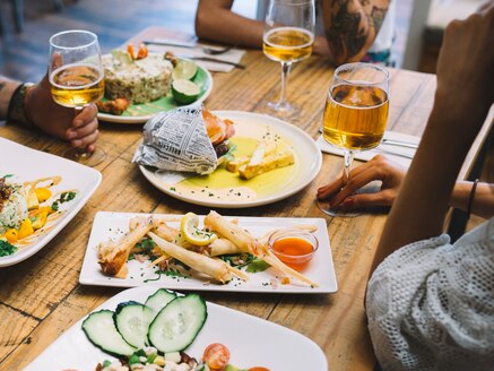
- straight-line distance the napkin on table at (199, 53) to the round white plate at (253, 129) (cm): 29
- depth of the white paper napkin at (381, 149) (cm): 140
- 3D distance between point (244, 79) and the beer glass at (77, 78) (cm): 35
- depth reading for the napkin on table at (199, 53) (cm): 169
